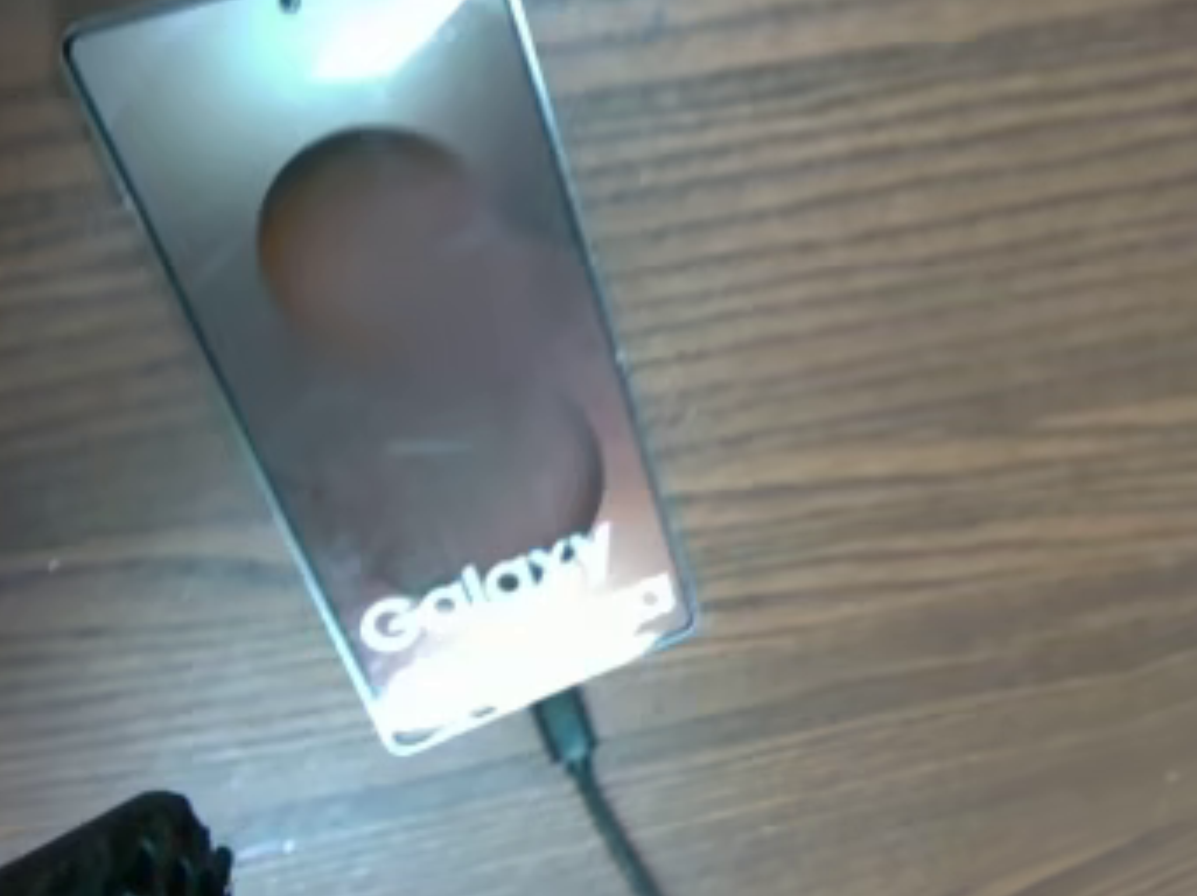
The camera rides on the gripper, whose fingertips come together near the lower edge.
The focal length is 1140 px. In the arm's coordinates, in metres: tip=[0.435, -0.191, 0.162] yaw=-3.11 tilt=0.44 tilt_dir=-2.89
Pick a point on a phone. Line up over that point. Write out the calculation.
Phone: pixel (313, 99)
Spot straight below the gripper: (422, 352)
Offset right in the picture ~ -0.015 m
Offset up in the picture ~ 0.052 m
Picture right, in the arm's axes = (cos(yaw), sin(yaw)) = (cos(-3.11), sin(-3.11)) = (-1.000, -0.032)
Picture up, in the arm's axes = (-sin(yaw), cos(yaw)) = (0.032, -1.000)
Move = offset right * picture right + offset up * picture up = -0.015 * (-1.000, -0.032) + 0.052 * (0.032, -1.000) = (0.017, -0.052) m
Goal = tip + move = (0.435, -0.191) + (0.017, -0.052) = (0.452, -0.243) m
Distance to move = sqrt(0.017**2 + (-0.052)**2) = 0.055 m
Lined up before moving (within 0.02 m)? 0.055 >= 0.02, so no
